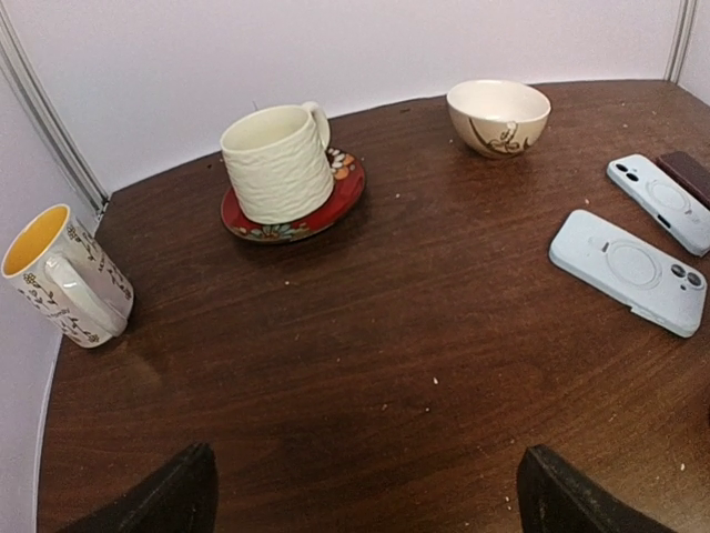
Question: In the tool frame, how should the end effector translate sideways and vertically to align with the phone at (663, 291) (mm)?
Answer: It's 247mm to the right and 24mm down in the gripper's frame.

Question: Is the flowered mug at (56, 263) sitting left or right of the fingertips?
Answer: left

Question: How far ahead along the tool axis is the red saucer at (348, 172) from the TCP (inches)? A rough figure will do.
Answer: Estimated 13in.

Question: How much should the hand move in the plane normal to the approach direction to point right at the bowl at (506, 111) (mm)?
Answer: To line the gripper up with the bowl at (506, 111) in its own frame, it should move 167mm to the right and 105mm up.

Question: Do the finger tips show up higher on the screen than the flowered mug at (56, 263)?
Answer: No.

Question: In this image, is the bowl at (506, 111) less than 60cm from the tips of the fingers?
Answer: yes

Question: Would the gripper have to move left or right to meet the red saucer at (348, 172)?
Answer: I'd say left.

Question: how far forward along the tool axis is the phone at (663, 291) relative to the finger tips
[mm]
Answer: About 158mm along the axis.

